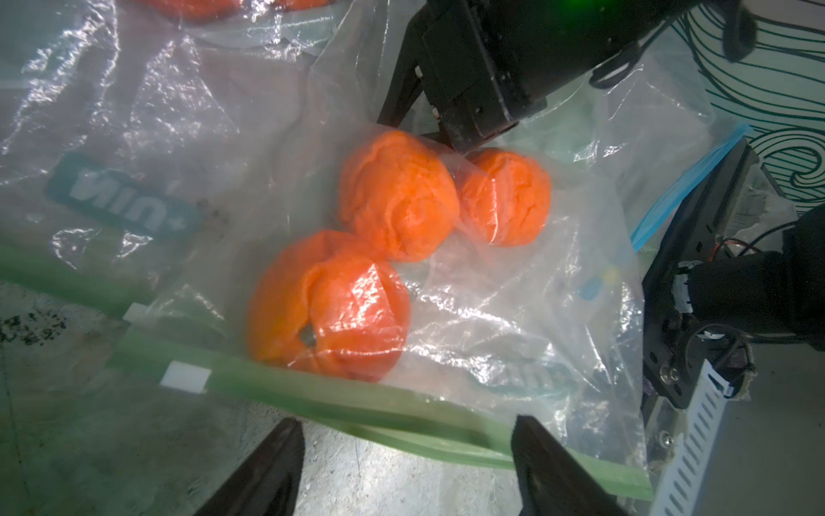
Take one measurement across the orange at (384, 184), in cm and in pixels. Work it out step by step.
Actual span ≈ 6.4 cm
Endpoints: (349, 157), (448, 234)
Apparent span = √((448 - 349)² + (234 - 157)²) = 125 px
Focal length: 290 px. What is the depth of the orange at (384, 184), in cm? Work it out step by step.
Depth = focal length × actual span / apparent span = 290 × 6.4 / 125 = 14.8 cm
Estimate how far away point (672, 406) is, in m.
0.248
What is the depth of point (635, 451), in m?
0.222
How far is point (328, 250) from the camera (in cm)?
12.9
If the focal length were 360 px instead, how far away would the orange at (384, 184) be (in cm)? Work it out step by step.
Depth = focal length × actual span / apparent span = 360 × 6.4 / 125 = 18.4 cm
